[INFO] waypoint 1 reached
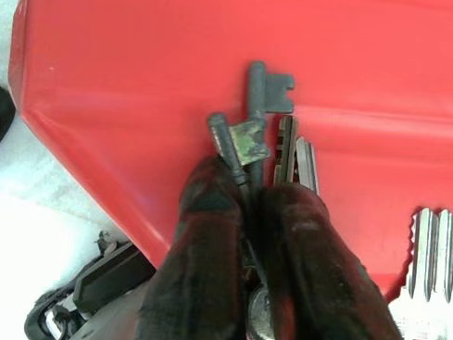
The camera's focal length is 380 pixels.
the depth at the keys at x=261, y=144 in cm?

10.3

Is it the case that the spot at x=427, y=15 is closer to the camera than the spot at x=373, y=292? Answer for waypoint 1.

Nope

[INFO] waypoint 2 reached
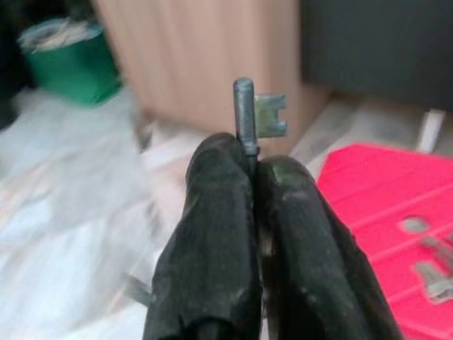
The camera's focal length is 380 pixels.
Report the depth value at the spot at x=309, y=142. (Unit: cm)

124.5

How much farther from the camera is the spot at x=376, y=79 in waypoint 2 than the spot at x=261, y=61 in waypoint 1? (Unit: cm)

83.2

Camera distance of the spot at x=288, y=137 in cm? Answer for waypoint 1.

10.9

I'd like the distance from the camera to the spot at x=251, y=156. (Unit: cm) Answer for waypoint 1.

10.1

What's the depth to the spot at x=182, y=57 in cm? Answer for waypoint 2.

106.1

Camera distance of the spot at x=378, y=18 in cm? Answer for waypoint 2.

85.1

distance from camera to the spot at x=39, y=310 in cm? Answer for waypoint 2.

94.7

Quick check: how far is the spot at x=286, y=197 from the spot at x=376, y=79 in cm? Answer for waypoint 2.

97.9

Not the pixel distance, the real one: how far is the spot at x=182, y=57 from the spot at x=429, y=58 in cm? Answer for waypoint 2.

63.4

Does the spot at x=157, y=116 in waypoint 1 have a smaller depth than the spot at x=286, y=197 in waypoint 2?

Nope

